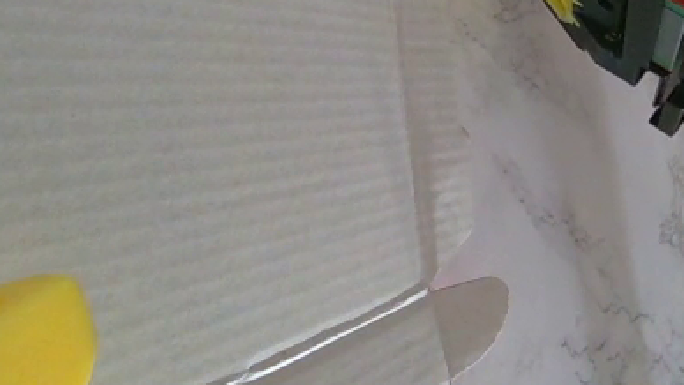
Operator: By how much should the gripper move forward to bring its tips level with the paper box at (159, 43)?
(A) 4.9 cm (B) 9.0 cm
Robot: (A)
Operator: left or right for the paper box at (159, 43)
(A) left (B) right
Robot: (A)
